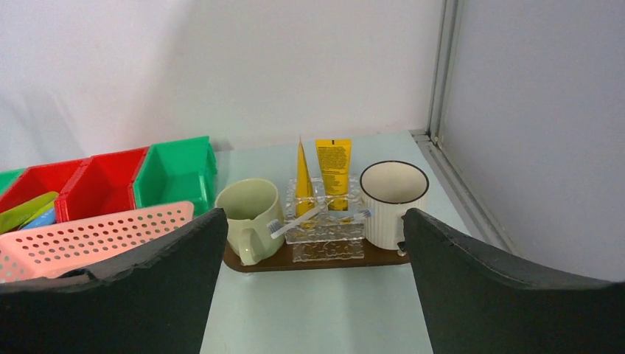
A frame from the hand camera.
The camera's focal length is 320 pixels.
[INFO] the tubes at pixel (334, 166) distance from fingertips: 28.0 cm
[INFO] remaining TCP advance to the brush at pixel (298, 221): 12.5 cm
